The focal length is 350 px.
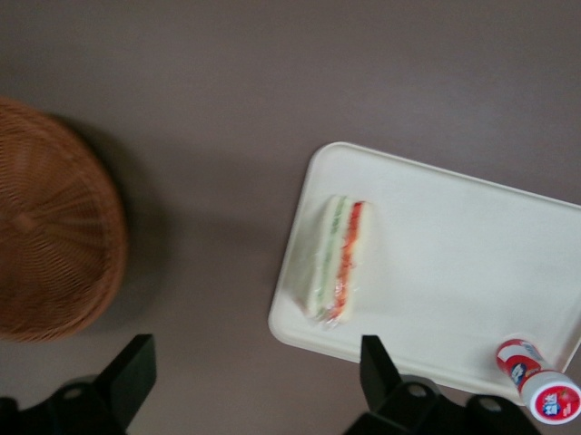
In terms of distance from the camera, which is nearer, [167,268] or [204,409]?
[167,268]

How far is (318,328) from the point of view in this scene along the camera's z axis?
1.515 feet

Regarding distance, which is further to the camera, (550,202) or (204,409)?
(204,409)

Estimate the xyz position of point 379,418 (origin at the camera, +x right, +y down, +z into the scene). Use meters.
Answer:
(0.023, 0.052, 0.093)

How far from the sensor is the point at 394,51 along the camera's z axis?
37.6 centimetres

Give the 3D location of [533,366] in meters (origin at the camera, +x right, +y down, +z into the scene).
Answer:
(0.275, 0.166, 0.401)

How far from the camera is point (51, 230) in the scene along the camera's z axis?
44.5cm

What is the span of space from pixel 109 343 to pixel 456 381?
1.574ft

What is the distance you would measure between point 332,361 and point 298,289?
0.115m

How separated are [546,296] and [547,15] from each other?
31.3 cm

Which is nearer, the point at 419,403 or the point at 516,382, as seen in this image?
the point at 419,403

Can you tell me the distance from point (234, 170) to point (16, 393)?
48.6 centimetres

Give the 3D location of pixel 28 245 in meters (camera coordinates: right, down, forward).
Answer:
(-0.342, 0.030, 0.453)

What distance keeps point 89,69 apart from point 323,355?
18.05 inches

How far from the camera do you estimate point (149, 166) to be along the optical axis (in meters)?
0.428

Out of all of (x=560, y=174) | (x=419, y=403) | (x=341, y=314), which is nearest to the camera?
(x=419, y=403)

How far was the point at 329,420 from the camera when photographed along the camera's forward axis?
500mm

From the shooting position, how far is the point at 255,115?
0.404 m

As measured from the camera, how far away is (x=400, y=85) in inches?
15.12

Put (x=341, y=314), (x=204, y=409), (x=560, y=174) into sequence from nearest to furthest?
1. (x=341, y=314)
2. (x=560, y=174)
3. (x=204, y=409)

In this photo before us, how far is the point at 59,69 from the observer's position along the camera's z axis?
40.8 centimetres

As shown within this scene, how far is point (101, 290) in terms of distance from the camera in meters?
0.412

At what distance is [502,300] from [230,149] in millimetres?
380
